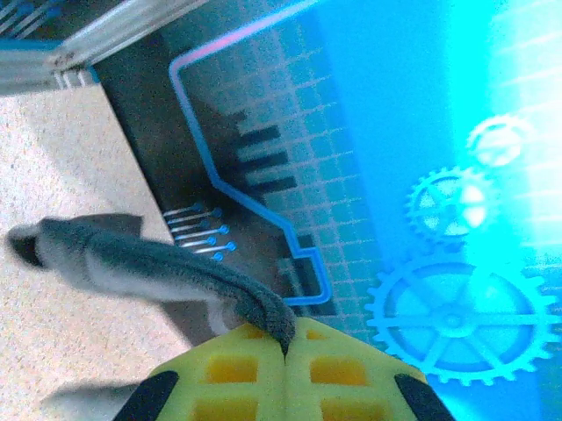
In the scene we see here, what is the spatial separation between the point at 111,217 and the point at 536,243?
654 millimetres

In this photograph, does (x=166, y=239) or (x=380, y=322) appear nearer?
(x=380, y=322)

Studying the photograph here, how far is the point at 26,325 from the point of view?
0.443 metres

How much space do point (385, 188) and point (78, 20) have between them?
0.520m

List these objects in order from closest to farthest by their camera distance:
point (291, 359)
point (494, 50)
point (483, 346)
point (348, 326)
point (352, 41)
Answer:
1. point (291, 359)
2. point (494, 50)
3. point (352, 41)
4. point (483, 346)
5. point (348, 326)

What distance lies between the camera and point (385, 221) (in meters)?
0.535

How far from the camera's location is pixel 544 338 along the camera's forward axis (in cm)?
51.8

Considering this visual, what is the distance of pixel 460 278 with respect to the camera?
53.0 centimetres

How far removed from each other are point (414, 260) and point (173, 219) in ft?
1.502

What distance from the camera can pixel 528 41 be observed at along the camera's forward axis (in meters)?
0.382

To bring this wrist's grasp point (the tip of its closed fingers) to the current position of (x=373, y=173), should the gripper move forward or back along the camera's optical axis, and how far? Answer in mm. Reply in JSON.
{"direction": "forward", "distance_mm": 417}

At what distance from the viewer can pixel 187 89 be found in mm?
557

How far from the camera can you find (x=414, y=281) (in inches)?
22.07

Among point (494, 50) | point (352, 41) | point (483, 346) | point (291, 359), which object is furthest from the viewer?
point (483, 346)

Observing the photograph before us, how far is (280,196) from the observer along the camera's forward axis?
1.909 feet

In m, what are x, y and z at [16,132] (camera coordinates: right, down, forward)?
(-0.367, -0.108, 0.469)

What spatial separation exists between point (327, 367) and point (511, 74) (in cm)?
46.4

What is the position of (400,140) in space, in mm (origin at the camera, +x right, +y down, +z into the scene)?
(168, -97, 478)

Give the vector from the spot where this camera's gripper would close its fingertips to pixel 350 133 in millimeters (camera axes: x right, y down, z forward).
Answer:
(100, -145, 404)

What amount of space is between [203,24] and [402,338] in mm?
621

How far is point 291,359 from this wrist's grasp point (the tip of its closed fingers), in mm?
25

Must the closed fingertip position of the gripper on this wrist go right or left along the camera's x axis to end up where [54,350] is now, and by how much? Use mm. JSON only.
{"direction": "left", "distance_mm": 315}

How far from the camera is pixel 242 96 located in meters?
0.530

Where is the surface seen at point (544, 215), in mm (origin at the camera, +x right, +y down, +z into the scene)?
(350, 7, 448)

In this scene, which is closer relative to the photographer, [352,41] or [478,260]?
[352,41]

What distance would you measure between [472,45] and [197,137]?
423mm

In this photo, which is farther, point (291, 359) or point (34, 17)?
point (34, 17)
